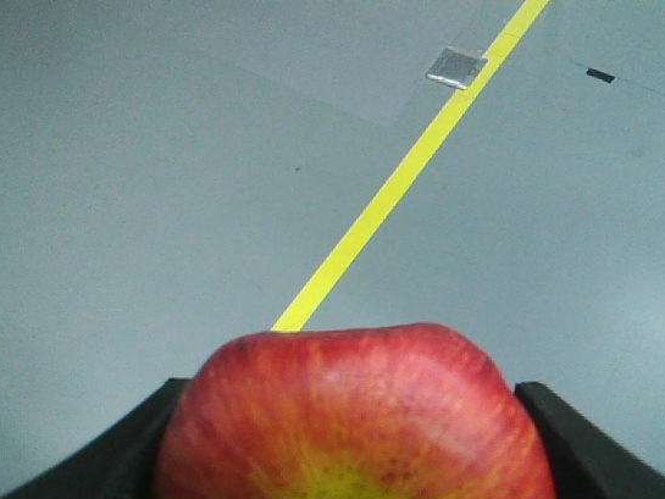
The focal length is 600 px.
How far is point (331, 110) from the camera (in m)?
1.55
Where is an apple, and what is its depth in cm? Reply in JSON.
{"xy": [375, 456], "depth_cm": 9.2}
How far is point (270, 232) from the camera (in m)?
1.39
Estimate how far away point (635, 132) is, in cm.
136.7
